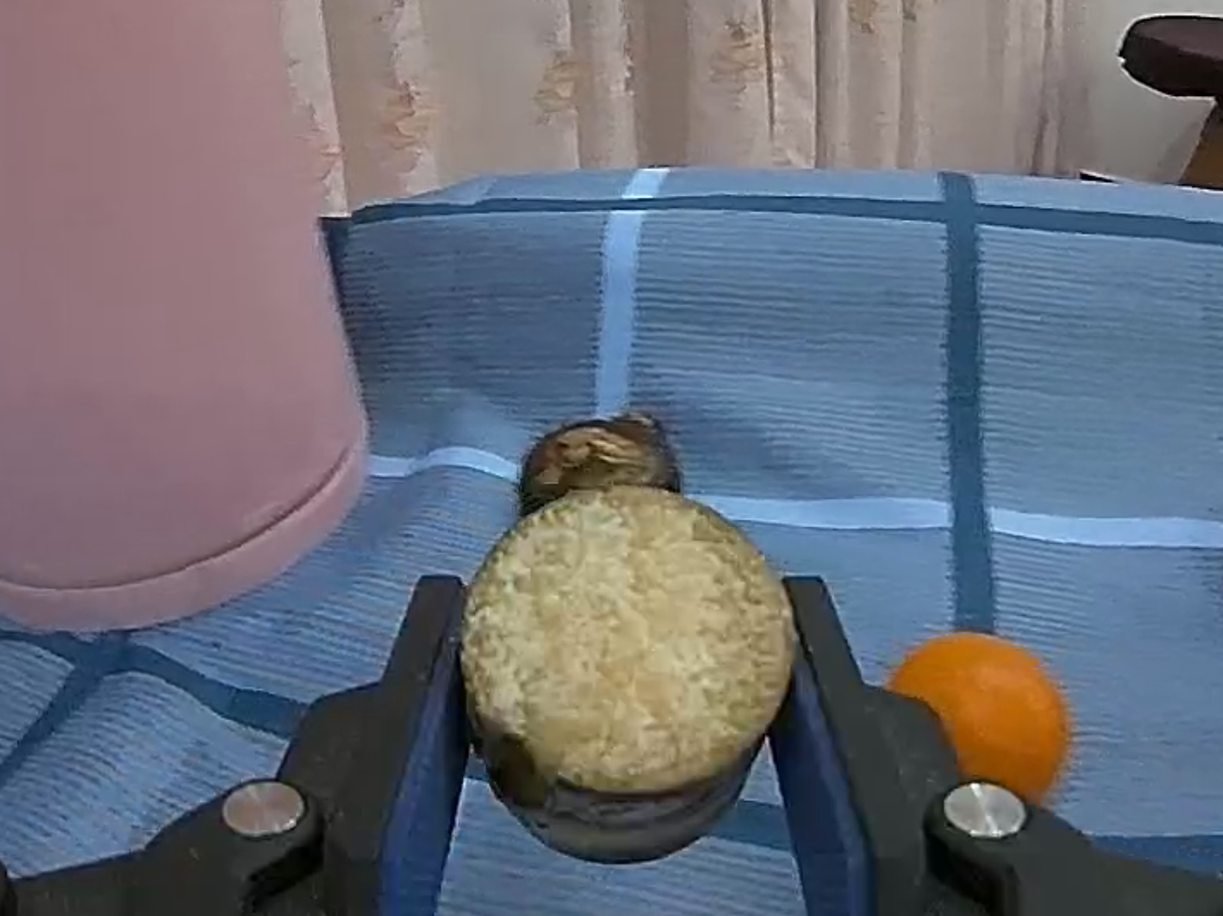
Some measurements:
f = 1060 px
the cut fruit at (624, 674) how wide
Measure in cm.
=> I'd put it at 3.3 cm.
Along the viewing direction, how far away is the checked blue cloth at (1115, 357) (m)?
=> I'd say 0.291 m.
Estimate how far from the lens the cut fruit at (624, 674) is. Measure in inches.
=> Its depth is about 3.9 in.
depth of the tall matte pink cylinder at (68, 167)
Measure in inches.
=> Maybe 8.3 in.
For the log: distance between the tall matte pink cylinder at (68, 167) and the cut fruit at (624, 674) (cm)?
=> About 17.9 cm.
